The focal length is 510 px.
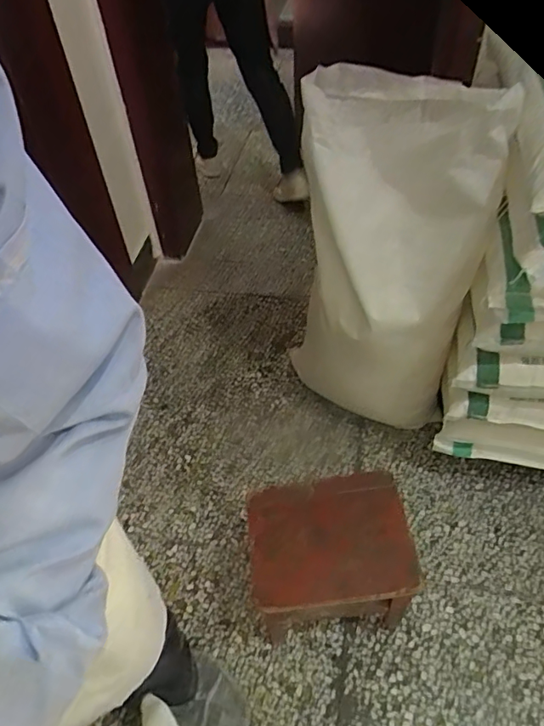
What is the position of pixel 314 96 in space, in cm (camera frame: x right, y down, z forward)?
(6.3, -39.9, 76.2)

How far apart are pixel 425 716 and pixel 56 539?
968 millimetres

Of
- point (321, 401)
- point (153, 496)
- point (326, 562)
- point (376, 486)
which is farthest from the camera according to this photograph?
point (321, 401)

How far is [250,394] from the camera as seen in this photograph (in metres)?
1.44

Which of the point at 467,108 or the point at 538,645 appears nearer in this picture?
the point at 467,108

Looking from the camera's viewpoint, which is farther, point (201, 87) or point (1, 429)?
point (201, 87)

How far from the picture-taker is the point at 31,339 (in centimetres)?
19.3

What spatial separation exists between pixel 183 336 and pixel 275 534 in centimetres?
86.7

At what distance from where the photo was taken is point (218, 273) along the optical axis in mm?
1797

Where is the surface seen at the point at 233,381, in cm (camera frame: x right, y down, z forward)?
(-11.1, 5.3, 146.4)

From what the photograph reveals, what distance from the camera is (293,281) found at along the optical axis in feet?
5.66

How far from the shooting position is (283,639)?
3.348 ft

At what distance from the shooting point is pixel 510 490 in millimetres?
1178

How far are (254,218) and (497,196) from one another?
1.19 meters

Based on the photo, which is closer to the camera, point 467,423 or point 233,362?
point 467,423

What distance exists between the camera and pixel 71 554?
237mm

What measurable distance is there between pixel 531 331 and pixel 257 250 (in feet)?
3.59

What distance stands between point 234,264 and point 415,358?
855 mm

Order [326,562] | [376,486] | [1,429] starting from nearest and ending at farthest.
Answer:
[1,429] < [326,562] < [376,486]

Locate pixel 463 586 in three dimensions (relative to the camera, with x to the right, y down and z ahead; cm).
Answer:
(39.9, 46.5, 106.2)

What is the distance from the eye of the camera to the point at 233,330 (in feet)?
5.14

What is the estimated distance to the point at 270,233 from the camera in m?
1.87

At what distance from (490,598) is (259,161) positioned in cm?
166.7
